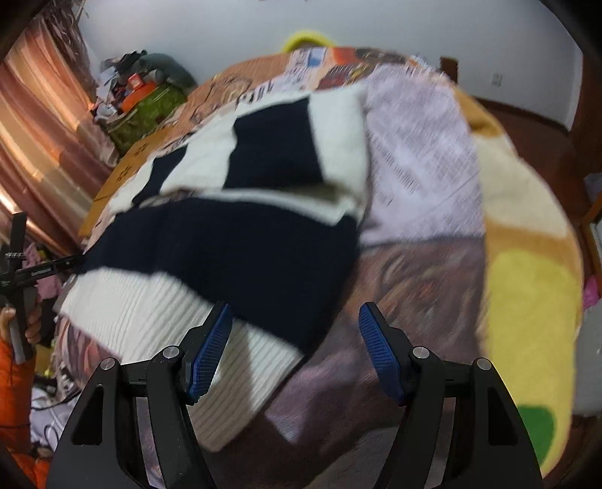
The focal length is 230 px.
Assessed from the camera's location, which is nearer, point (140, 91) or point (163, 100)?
point (140, 91)

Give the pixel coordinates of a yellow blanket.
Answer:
(526, 301)

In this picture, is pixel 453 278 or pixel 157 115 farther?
pixel 157 115

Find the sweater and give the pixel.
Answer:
(226,244)

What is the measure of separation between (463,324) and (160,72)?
1887 mm

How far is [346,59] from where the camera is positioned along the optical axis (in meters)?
0.457

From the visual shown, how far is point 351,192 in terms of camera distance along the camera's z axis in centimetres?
16.7

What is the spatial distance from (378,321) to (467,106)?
265mm

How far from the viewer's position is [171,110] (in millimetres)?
1291

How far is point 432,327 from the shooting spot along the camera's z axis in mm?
119

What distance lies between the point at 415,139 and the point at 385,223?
0.311 feet

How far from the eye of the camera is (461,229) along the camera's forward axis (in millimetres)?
147

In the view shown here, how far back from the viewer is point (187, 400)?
6.1 centimetres

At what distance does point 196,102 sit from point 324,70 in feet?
1.663

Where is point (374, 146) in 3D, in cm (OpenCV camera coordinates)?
(7.7, -10.0, 20.0)

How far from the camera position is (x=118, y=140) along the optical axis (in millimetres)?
1304

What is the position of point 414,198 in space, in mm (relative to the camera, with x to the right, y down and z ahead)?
(98, -43, 170)

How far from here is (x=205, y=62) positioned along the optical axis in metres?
1.148

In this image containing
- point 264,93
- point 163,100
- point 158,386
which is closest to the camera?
point 158,386
